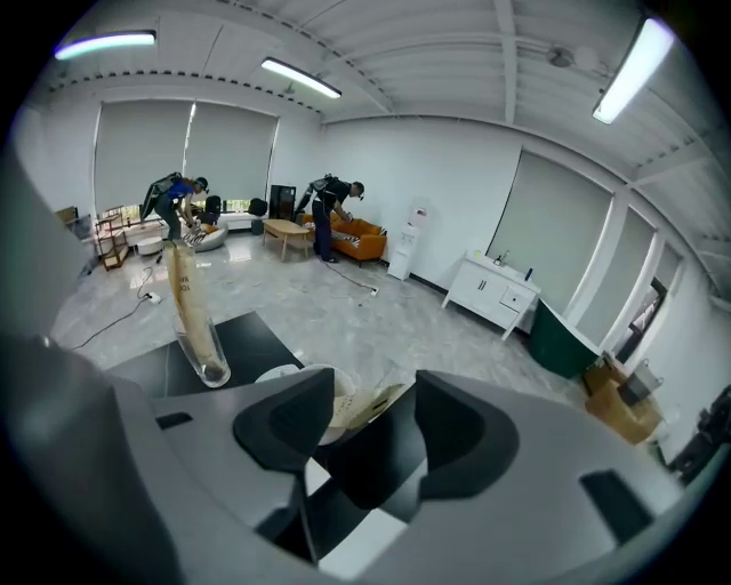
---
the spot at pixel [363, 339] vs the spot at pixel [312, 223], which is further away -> spot at pixel [312, 223]
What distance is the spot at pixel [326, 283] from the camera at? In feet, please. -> 6.9
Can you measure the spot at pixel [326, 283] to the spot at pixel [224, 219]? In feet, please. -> 8.5
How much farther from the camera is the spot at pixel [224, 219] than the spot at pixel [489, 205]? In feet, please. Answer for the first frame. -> 1.8
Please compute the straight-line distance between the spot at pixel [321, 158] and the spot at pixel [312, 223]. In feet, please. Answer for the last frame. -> 5.5
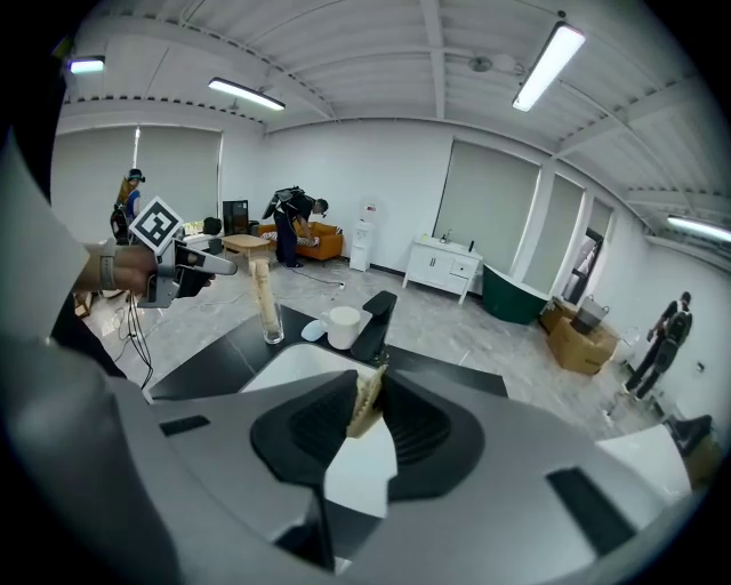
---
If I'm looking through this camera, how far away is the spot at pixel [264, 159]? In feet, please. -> 10.2
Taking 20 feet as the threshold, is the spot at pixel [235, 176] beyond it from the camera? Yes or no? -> no
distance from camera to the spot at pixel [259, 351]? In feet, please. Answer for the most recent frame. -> 1.3
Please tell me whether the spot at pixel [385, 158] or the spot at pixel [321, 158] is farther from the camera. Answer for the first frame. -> spot at pixel [321, 158]
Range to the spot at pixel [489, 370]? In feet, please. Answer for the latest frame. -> 4.5
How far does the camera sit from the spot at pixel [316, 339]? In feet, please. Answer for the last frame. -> 1.5
